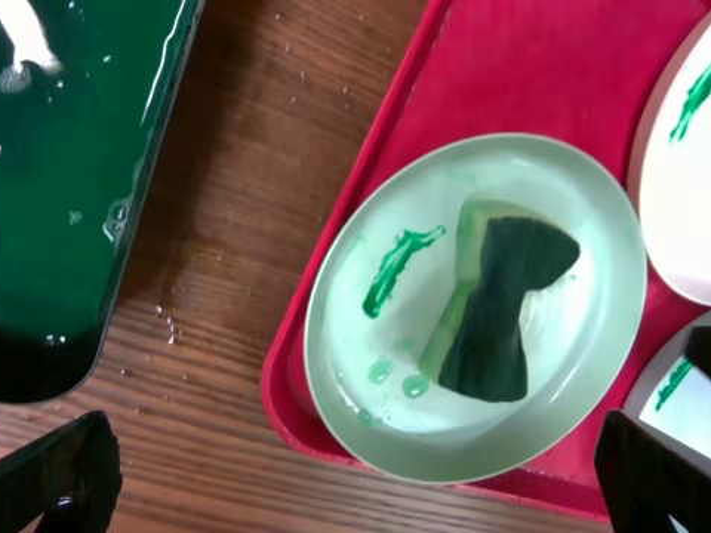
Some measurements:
Operator: Tell me the distance from the camera to point 602,413.
Robot: 30.4 cm
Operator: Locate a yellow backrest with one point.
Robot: No yellow backrest in this image
